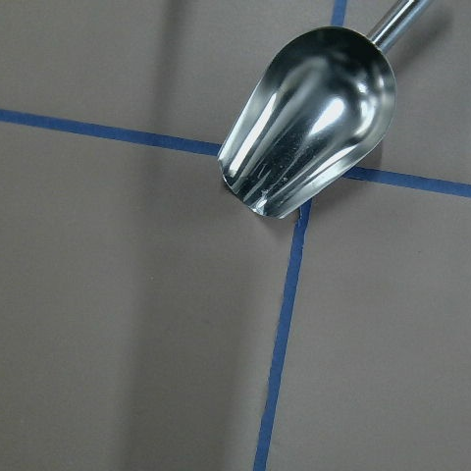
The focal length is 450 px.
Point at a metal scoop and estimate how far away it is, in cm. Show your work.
Location: (319, 108)
Edge pixels: (271, 62), (384, 132)
Apparent size = √((384 - 271)² + (132 - 62)²) = 133 px
Real size ≈ 9.6 cm
Distance = focal length · real size / apparent size = 450 · 9.6 / 133 = 32.5 cm
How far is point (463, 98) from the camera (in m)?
0.36
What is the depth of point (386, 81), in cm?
32.2
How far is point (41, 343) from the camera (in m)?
0.37
